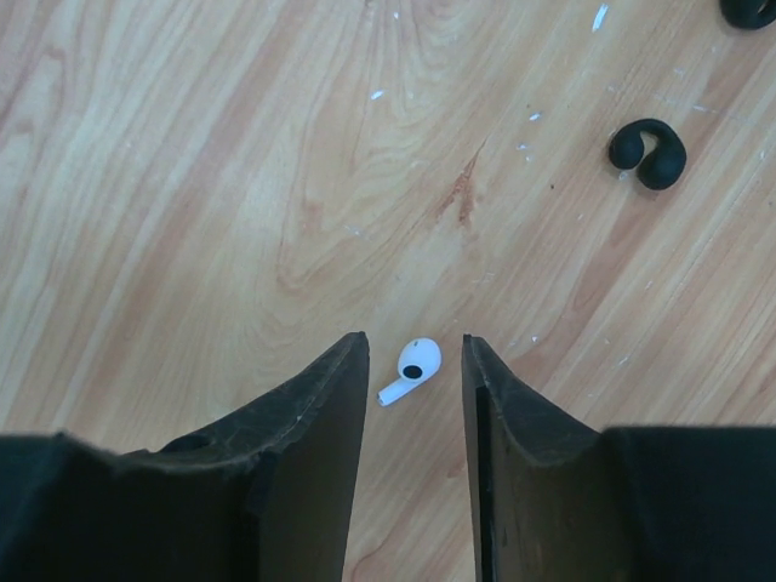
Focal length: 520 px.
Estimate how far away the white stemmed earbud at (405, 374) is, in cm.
19.9
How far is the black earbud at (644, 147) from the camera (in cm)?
18.5
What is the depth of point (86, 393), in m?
0.18
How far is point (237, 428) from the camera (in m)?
0.08
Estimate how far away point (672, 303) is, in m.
0.21
